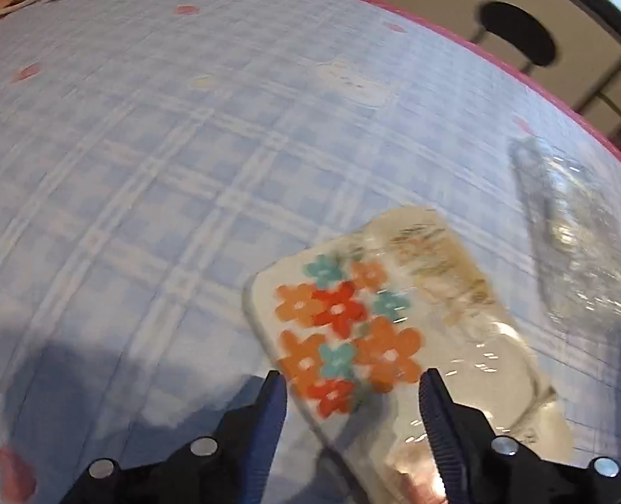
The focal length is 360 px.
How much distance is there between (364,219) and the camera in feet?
0.581

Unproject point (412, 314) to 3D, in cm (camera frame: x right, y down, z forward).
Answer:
(4.4, 2.7, 14.7)

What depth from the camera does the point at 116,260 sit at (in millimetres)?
138

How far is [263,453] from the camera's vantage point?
8.0 centimetres

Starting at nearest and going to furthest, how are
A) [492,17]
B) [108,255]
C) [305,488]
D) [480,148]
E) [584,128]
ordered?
[305,488] < [108,255] < [480,148] < [584,128] < [492,17]

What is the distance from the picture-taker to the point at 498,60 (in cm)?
38.2

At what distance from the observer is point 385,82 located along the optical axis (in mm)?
256

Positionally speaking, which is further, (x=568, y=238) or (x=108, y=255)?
(x=568, y=238)

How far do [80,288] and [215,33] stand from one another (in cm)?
22.9

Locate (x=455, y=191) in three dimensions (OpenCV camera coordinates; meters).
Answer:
(0.089, -0.040, 0.207)

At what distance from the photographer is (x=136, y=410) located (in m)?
0.109

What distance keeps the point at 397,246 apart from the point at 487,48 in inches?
49.22

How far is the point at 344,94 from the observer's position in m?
0.232

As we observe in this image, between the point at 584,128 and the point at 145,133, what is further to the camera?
the point at 584,128

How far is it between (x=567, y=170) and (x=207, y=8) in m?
0.356

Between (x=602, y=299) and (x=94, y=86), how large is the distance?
0.383 m

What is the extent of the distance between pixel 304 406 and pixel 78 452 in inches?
3.63

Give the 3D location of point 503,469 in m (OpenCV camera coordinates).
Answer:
(0.041, 0.047, 0.058)

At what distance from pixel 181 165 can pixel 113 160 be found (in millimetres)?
39

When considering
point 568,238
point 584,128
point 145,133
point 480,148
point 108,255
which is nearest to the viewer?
point 108,255

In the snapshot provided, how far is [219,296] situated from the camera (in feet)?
0.460

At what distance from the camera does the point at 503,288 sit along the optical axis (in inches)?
6.97

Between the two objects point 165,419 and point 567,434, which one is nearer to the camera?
point 165,419
